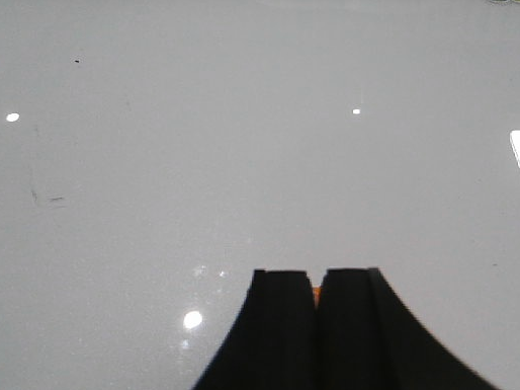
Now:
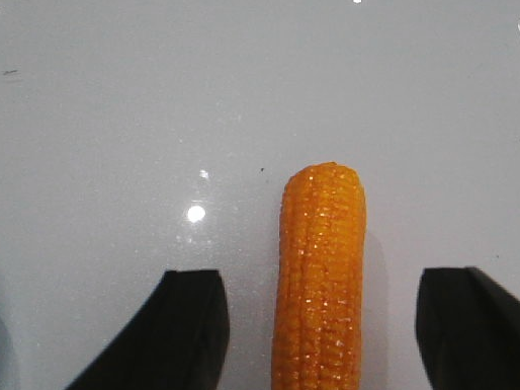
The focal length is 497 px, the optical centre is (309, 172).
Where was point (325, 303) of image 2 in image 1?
out of view
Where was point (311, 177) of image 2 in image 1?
hidden
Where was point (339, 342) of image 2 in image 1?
out of view
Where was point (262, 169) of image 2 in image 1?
hidden
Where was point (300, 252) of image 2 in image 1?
hidden
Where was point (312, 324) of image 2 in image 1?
out of view
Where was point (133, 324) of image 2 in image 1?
on the gripper
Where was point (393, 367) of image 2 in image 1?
out of view
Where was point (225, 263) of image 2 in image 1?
hidden
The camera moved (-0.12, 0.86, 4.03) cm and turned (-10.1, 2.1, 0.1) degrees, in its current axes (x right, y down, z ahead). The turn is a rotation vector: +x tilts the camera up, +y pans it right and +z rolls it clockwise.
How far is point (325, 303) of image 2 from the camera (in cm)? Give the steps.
Same point in image 1: out of view, so can't triangulate
Estimated depth ≈ 21.7 cm
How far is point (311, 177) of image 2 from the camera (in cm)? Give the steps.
Same point in image 1: hidden, so can't triangulate
Estimated depth ≈ 25.2 cm
